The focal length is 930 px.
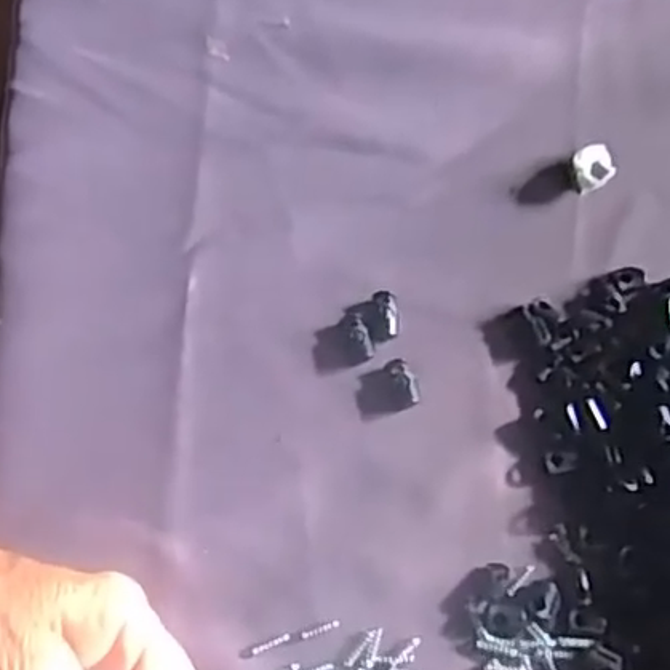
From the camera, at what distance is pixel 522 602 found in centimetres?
35.9

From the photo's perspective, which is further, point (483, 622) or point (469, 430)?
point (469, 430)

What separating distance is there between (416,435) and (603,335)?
93 mm

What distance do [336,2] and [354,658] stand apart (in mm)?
311

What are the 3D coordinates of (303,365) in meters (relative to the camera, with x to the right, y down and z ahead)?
(-0.014, 0.014, 0.395)

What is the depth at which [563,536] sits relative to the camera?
0.375m

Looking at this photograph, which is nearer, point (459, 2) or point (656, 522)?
point (656, 522)

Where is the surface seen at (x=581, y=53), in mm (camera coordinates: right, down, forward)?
(116, -131, 480)

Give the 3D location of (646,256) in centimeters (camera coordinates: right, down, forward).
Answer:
(13.7, -3.2, 43.4)

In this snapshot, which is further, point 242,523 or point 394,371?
point 394,371

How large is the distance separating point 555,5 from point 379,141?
0.396ft

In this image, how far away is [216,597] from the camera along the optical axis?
0.346 metres

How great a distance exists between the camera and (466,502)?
379 mm

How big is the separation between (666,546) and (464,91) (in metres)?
0.231

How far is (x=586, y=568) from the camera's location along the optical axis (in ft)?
1.208

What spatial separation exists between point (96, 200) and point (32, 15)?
0.100 metres

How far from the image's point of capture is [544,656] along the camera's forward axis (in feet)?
1.157

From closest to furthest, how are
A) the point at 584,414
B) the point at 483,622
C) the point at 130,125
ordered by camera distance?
the point at 483,622
the point at 584,414
the point at 130,125

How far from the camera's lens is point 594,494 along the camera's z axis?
37.9 cm

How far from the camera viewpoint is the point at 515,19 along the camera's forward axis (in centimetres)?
48.8

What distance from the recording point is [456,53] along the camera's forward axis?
477mm

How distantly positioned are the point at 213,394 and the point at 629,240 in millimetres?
199

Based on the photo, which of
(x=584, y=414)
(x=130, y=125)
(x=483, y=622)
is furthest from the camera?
(x=130, y=125)
